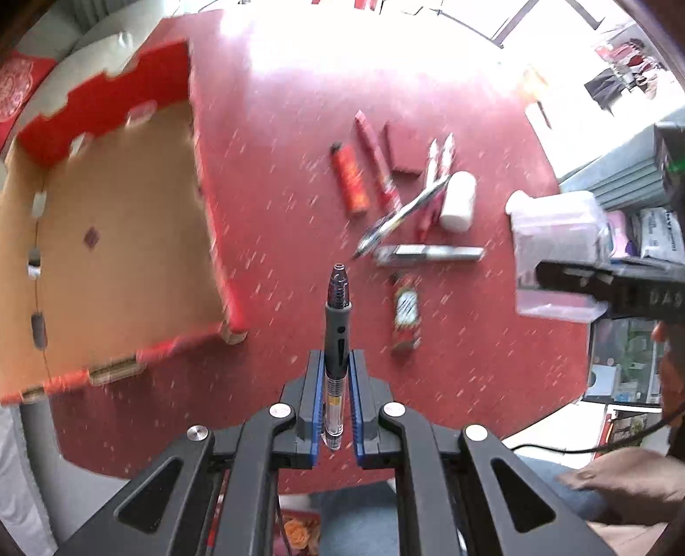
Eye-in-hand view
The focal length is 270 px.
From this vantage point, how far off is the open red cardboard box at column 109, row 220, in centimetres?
about 19.5 cm

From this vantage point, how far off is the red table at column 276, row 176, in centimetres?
about 25.1 cm

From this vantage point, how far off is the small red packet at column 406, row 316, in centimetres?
about 24.0 cm

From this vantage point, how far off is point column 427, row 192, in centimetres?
about 25.2 cm

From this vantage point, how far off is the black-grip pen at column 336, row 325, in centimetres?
about 10.6 cm

